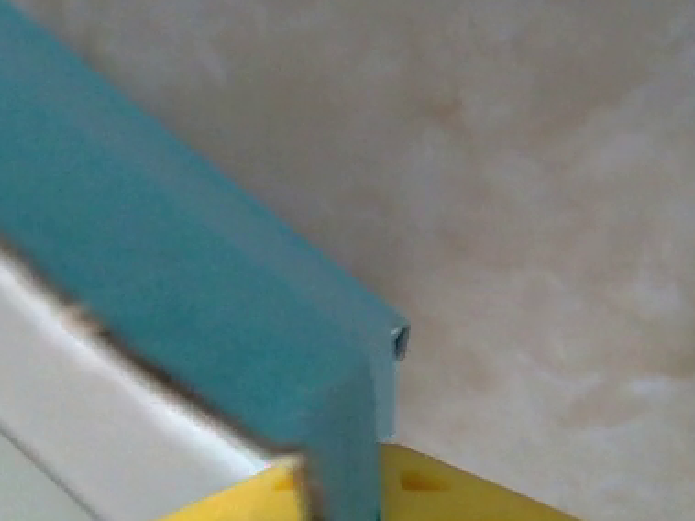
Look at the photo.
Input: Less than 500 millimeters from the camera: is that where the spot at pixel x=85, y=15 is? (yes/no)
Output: yes
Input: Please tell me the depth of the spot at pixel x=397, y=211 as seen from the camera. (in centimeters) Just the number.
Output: 25.3
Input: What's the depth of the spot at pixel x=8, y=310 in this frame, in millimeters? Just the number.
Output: 241
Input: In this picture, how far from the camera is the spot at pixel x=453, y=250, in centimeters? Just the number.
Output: 25.1
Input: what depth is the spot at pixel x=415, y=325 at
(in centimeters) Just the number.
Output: 25.2
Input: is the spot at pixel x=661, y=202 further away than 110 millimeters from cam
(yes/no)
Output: yes
